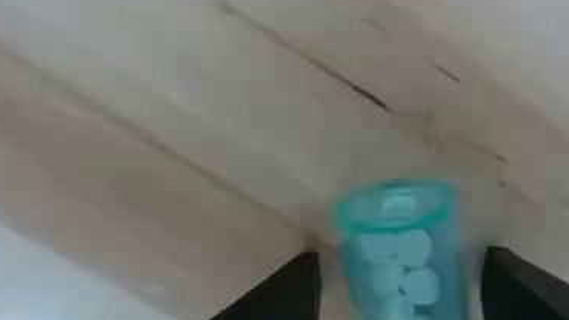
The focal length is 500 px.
Query: Is the spot at pixel <562, 46> out past 50 mm from the camera? Return JSON.
Result: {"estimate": true}
Query: Distance of the spot at pixel <120, 185> relative to the spot at pixel <208, 236> in millimetres? Return JSON.
Result: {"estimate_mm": 20}
Query: Give me the depth of the spot at pixel <566, 100>. (in millimetres) Return JSON.
Result: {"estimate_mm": 92}
Query: What distance is the spot at pixel <208, 236> from the camera at in millimetres? Return JSON.
Result: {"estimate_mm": 106}
Query: How far from the spot at pixel <242, 0> is the spot at pixel <566, 100> in millimetres? Return JSON.
Result: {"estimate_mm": 64}
Query: Estimate, in the real 3D scene, the distance from the spot at pixel <160, 279> to the spot at pixel <469, 82>. (in millimetres) Return JSON.
Result: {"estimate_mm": 75}
Query: Quick one: depth of the spot at pixel <469, 82> in millimetres? Return JSON.
Result: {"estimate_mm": 92}
